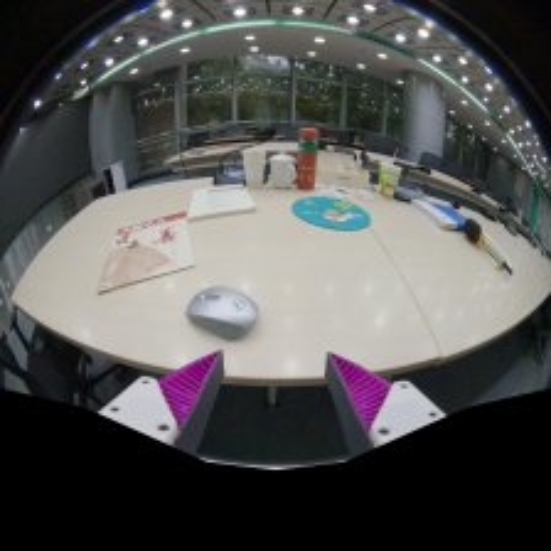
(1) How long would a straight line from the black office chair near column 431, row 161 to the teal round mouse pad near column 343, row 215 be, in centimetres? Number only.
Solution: 386.8
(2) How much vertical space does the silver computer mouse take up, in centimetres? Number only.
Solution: 3.4
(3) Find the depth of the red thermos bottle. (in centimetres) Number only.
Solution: 58.7
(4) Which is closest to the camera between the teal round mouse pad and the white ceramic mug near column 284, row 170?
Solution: teal round mouse pad
